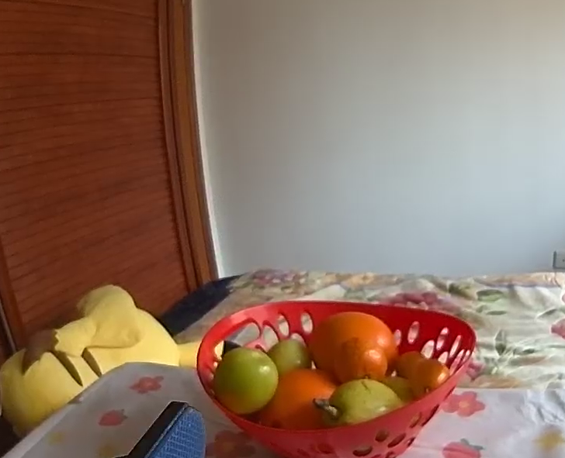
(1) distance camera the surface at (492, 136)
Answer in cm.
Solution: roughly 192.1 cm
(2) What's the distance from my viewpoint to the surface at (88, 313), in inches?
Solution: roughly 33.7 in
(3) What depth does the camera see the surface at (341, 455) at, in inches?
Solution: roughly 12.3 in
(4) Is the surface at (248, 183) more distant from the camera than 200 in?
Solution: no
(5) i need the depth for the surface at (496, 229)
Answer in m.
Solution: roughly 2.010 m
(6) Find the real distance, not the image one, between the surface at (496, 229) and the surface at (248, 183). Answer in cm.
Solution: roughly 124.6 cm
